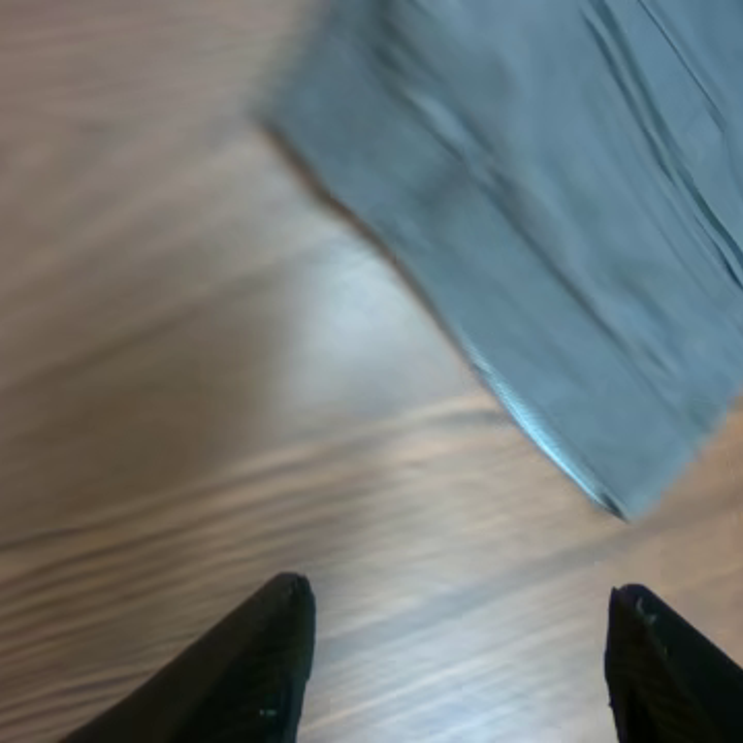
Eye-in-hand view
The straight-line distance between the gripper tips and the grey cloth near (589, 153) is 208 millimeters.
